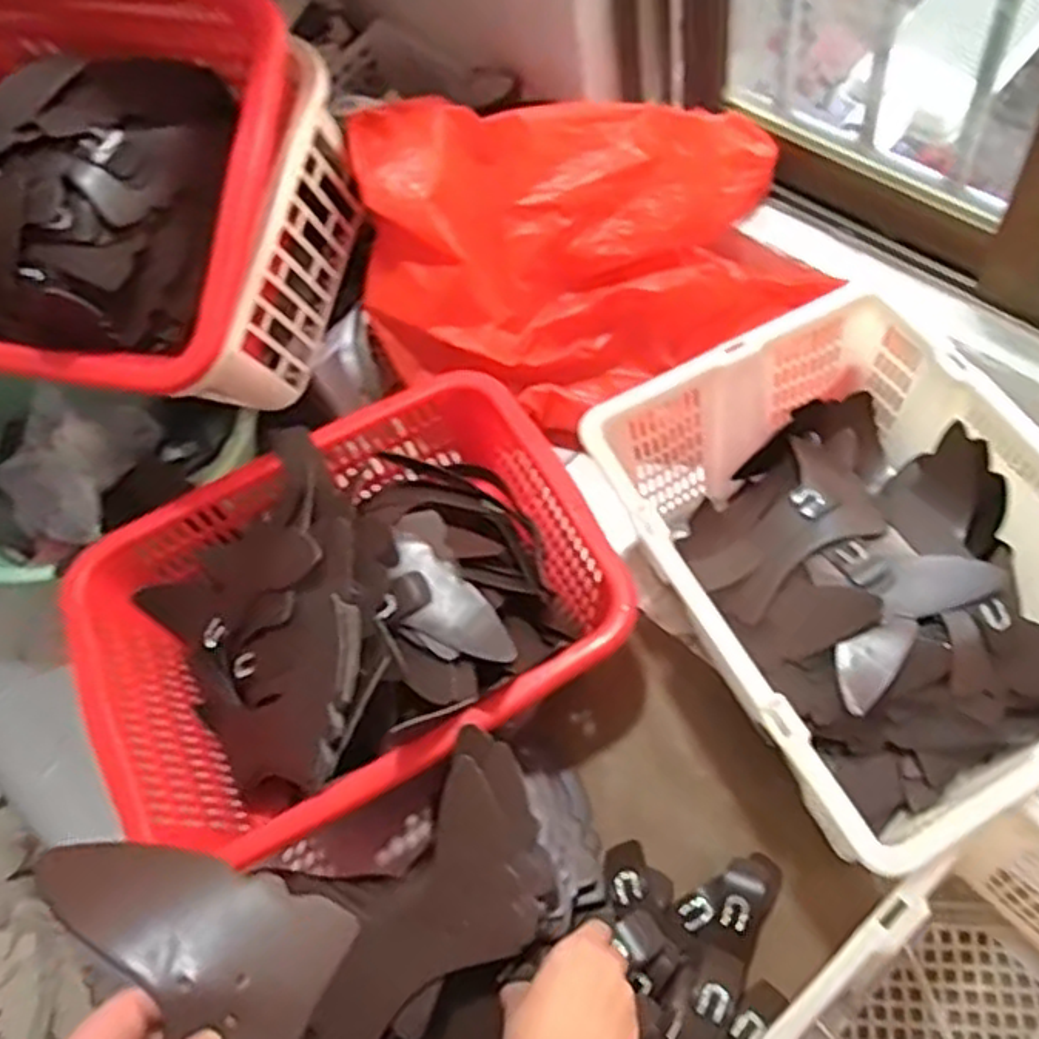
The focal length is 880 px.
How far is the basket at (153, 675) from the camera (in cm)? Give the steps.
Edges: (88, 743), (581, 490)
Actual span ≈ 45.3 cm
Span in pixels = √((581 - 88)² + (743 - 490)²) = 554 px
Distance from the camera = focal length × actual span / span in pixels = 880 × 45.3 / 554 = 72.0 cm
